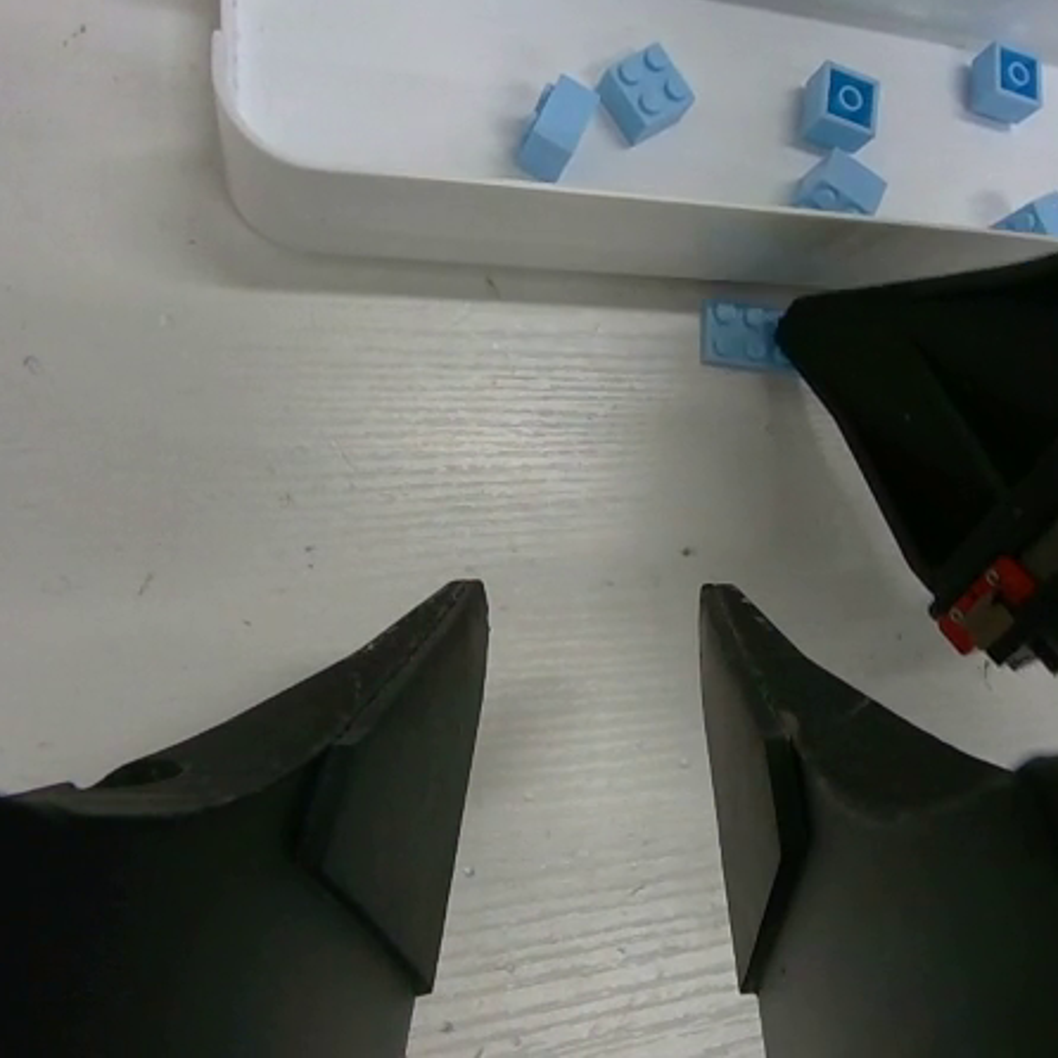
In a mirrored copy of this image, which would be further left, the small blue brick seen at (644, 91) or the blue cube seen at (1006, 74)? The blue cube.
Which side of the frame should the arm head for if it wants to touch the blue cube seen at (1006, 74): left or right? Right.
